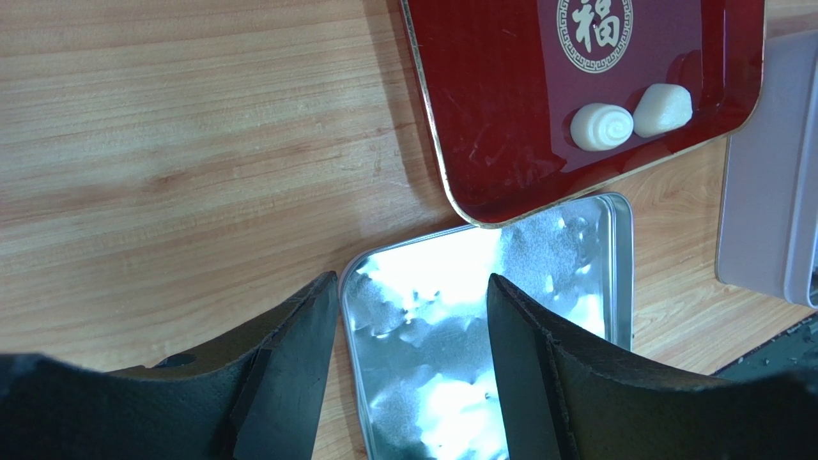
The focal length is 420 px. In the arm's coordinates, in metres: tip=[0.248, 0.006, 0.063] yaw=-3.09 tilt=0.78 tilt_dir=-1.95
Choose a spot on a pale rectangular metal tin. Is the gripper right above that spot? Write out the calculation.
Pale rectangular metal tin: pixel (413, 283)
Where the gripper would land: (372, 256)
Offset right in the image ≈ 0.024 m
Offset up in the image ≈ -0.017 m
Image right, in the arm's axes = (cos(yaw), sin(yaw)) = (cos(-3.09), sin(-3.09)) = (-0.999, -0.052)
Image up, in the arm's axes = (-sin(yaw), cos(yaw)) = (0.052, -0.999)
Move = offset right * image right + offset up * image up = 0.024 * (-0.999, -0.052) + (-0.017) * (0.052, -0.999) = (-0.025, 0.016) m
Goal = tip + move = (0.248, 0.006) + (-0.025, 0.016) = (0.223, 0.022) m
Length of the move = sqrt((-0.025)^2 + 0.016^2) = 0.030 m
Lined up (within 0.02 m)? 0.030 >= 0.02, so no
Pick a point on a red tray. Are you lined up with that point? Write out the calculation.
Red tray: pixel (509, 72)
Where the gripper would land: (372, 256)
Offset right in the image ≈ 0.075 m
Offset up in the image ≈ 0.089 m
Image right, in the arm's axes = (cos(yaw), sin(yaw)) = (cos(-3.09), sin(-3.09)) = (-0.999, -0.052)
Image up, in the arm's axes = (-sin(yaw), cos(yaw)) = (0.052, -0.999)
Move = offset right * image right + offset up * image up = 0.075 * (-0.999, -0.052) + 0.089 * (0.052, -0.999) = (-0.070, -0.093) m
Goal = tip + move = (0.248, 0.006) + (-0.070, -0.093) = (0.178, -0.087) m
Length of the move = sqrt((-0.070)^2 + (-0.093)^2) = 0.116 m
Lined up (within 0.02 m)? 0.116 >= 0.02, so no
